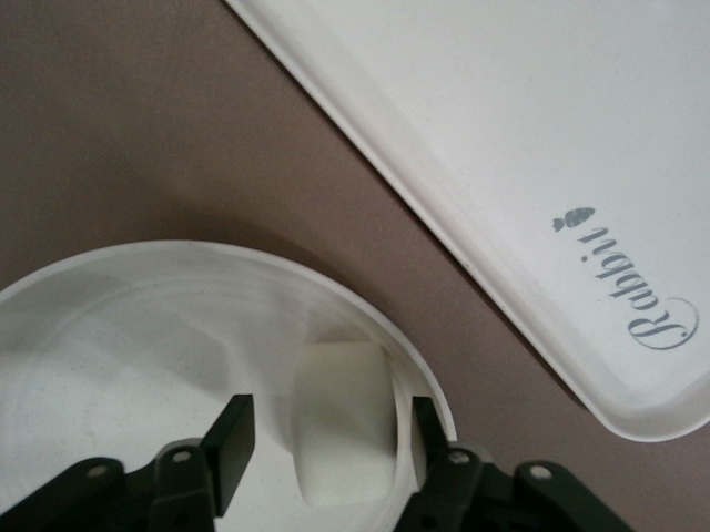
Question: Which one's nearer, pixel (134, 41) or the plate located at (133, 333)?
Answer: Pixel (134, 41), it seems.

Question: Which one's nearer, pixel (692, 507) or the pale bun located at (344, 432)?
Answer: The pale bun located at (344, 432), it seems.

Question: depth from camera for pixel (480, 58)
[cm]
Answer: Somewhere near 14.8 cm.

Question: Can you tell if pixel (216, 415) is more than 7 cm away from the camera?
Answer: yes

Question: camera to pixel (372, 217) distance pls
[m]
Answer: 0.163 m, roughly.

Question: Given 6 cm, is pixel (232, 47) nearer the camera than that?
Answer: no

